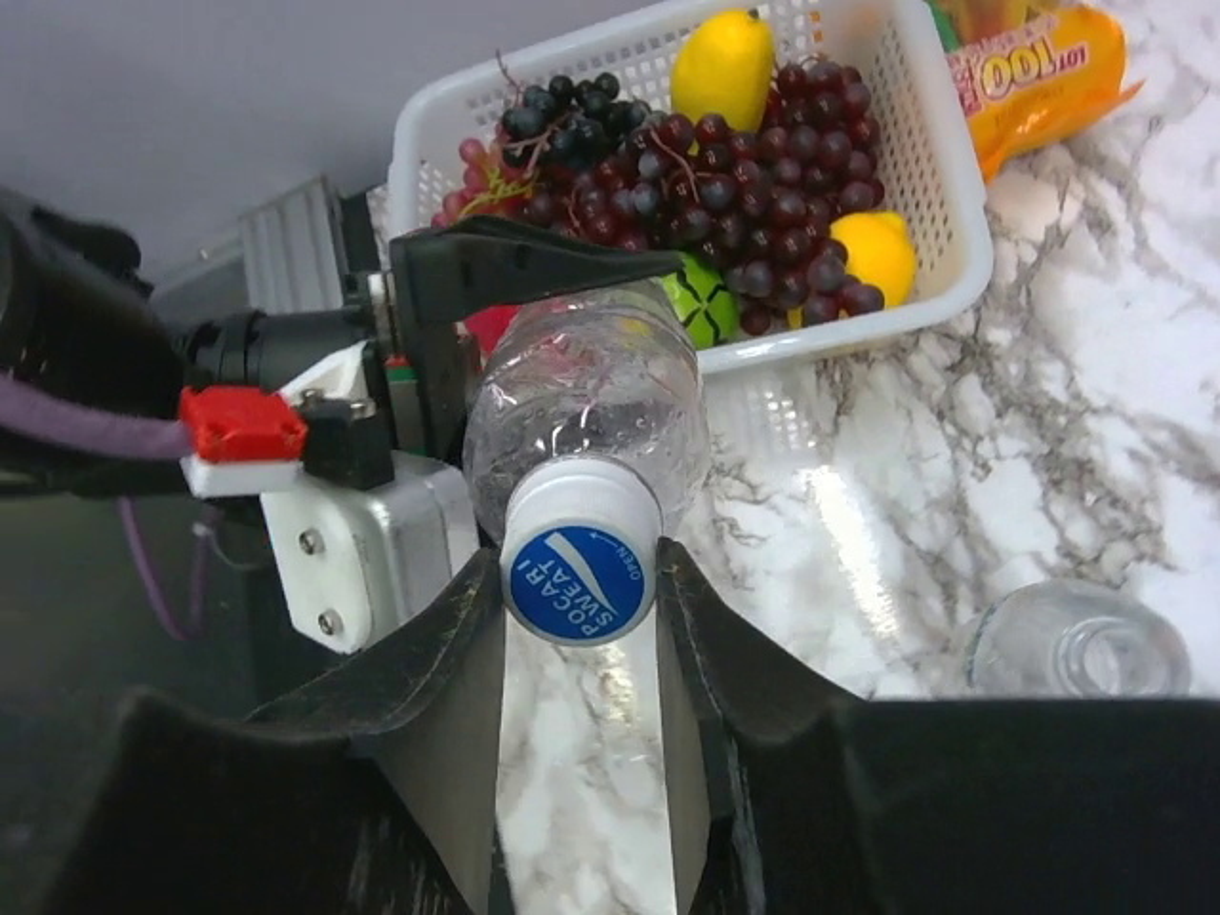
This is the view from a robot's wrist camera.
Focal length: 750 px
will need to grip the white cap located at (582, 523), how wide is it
2.6cm

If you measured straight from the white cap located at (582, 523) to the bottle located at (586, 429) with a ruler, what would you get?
3.7cm

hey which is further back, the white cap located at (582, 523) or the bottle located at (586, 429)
the bottle

